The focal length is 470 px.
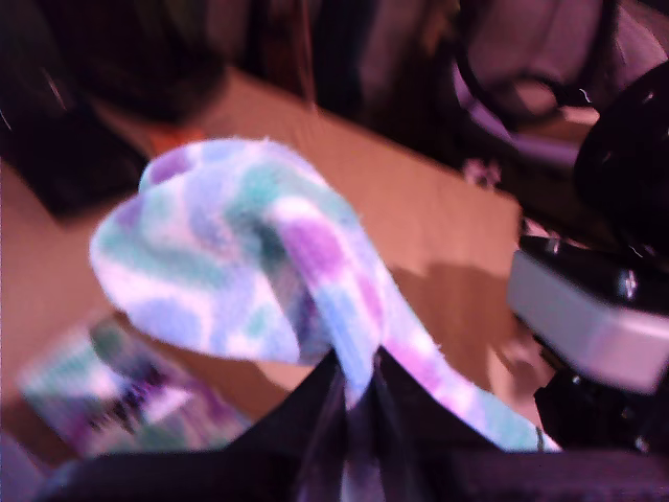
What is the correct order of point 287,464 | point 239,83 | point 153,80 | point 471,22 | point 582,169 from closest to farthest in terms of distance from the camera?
point 287,464 < point 582,169 < point 153,80 < point 239,83 < point 471,22

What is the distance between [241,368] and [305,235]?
0.244 m

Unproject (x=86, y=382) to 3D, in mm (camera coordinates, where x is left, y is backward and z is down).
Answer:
(153, -285, 75)

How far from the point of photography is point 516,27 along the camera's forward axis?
1112 millimetres

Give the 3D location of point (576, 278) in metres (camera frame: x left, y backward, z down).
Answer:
(-0.083, -0.168, 0.008)

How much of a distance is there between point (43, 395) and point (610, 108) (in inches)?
12.99

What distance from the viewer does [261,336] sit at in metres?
0.135

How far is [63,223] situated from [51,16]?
0.175 m

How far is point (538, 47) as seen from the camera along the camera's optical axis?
1.086 metres

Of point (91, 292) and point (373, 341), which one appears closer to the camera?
point (373, 341)

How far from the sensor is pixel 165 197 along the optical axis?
0.421 feet

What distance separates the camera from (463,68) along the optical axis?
1.250m

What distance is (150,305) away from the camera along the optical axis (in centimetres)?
13.4

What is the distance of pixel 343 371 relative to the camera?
113mm

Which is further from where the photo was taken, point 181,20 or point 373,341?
point 181,20

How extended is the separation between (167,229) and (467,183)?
1.605 ft

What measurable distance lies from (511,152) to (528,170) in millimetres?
67

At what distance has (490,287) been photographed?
0.466 meters

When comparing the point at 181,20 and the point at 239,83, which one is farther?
the point at 239,83

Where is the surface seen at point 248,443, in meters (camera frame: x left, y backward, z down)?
(0.016, -0.081, 0.032)

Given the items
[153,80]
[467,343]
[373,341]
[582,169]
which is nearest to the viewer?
[373,341]

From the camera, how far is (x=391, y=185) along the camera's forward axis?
0.523m

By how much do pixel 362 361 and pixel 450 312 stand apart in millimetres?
336
